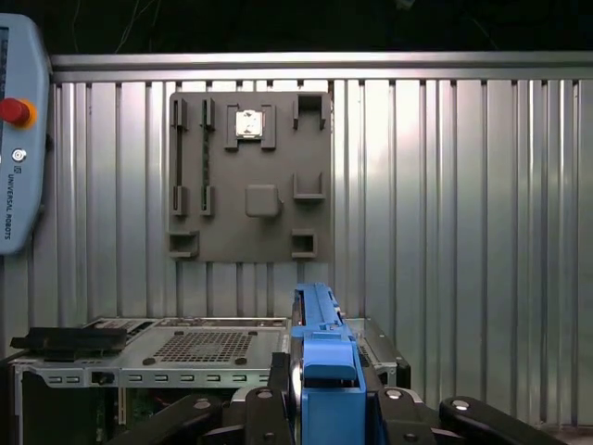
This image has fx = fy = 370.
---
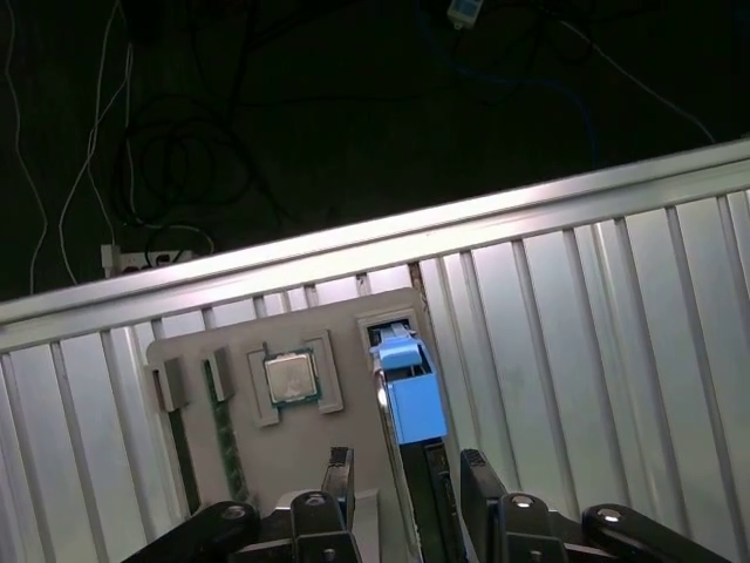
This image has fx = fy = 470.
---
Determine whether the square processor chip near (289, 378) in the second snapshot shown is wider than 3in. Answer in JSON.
{"result": false}

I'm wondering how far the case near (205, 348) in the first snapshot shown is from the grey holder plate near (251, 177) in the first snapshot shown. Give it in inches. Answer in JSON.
{"result_in": 8.5}

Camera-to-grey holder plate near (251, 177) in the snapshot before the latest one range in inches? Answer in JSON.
{"result_in": 18.5}

